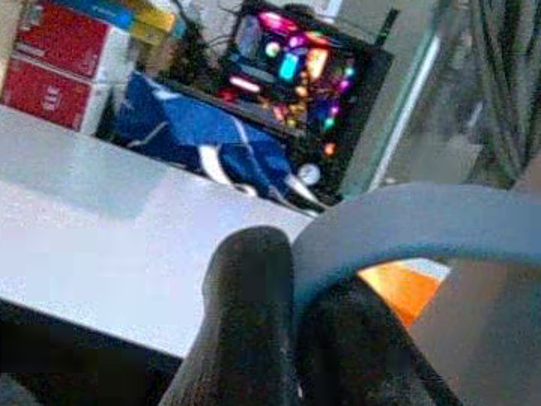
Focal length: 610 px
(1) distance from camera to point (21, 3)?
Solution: around 40.3 inches
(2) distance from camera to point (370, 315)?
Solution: around 3.0 inches
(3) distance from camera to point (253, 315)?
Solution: around 2.7 inches
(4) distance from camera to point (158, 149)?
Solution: around 46.0 inches
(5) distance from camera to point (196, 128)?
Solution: around 45.9 inches
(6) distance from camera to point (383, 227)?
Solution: around 3.2 inches
